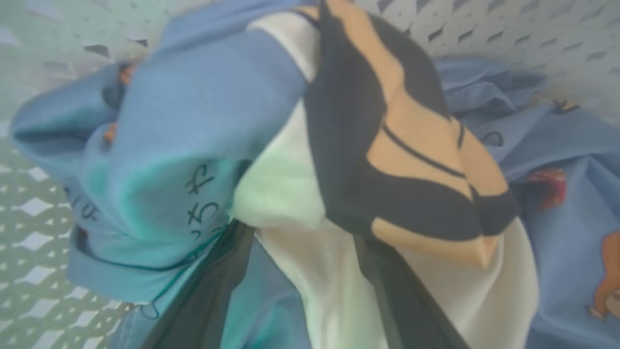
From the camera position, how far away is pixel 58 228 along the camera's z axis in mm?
102
